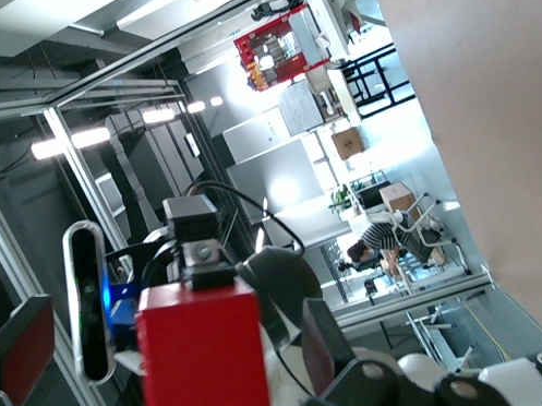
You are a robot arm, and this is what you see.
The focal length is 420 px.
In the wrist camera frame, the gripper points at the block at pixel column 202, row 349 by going down.
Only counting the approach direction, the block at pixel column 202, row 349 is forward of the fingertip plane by one inch.
